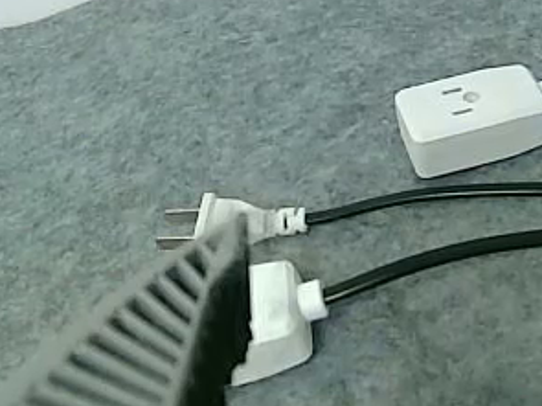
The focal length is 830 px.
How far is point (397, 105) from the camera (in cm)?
29.4
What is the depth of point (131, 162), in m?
0.342
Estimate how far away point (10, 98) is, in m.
0.404
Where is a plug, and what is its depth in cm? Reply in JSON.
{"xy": [474, 118], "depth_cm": 27.5}
